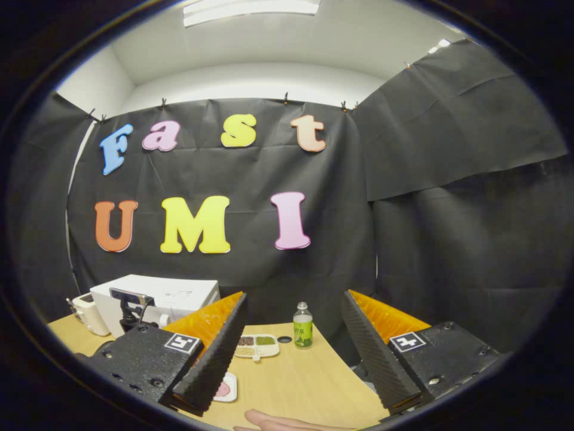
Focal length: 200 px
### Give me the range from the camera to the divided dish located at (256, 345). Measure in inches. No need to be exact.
Roughly 21 inches

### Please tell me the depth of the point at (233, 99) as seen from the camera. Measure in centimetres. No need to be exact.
Roughly 97 centimetres

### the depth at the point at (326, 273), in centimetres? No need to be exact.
Roughly 91 centimetres

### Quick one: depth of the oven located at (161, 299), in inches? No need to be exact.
Roughly 17 inches

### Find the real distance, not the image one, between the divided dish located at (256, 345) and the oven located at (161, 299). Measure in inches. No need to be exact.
Roughly 15 inches

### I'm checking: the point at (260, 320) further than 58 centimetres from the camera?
Yep

